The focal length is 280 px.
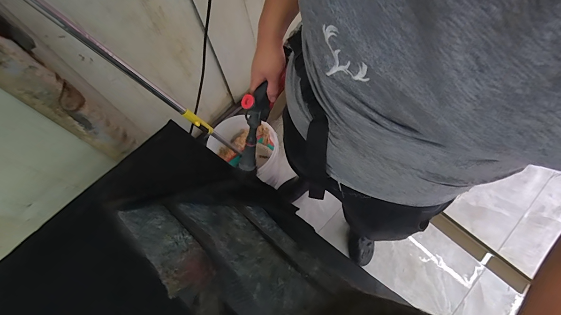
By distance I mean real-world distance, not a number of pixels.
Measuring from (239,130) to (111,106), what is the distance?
51.4 centimetres

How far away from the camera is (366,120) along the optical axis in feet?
1.02

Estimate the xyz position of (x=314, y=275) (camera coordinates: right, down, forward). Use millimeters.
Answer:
(70, 240, 577)

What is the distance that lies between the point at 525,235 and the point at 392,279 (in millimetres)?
617

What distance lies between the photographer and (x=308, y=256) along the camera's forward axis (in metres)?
0.62

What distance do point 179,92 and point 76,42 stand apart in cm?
41.4

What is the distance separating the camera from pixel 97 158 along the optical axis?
1103 mm

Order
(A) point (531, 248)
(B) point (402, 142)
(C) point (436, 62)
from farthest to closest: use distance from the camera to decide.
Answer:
(A) point (531, 248)
(B) point (402, 142)
(C) point (436, 62)

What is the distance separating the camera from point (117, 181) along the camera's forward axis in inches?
32.36

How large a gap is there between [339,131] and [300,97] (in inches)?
3.07

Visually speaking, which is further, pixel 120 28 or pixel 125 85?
pixel 125 85

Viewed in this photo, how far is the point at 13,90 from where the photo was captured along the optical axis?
2.159 feet

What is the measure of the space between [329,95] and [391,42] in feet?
0.38

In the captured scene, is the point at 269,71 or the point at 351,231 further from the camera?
the point at 351,231

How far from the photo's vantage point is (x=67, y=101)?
0.76 metres

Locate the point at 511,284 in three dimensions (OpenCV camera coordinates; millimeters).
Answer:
(925, 511, 1136)

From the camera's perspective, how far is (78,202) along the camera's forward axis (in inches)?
31.52

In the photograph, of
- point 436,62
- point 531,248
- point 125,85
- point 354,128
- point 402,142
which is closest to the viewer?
point 436,62

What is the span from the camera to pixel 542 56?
0.526ft

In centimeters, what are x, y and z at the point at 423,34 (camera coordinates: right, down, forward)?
(10.2, -8.8, 20.3)

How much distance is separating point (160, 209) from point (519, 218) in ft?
4.88

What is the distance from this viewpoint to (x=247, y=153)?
0.68 metres

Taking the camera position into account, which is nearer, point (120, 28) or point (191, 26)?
point (120, 28)
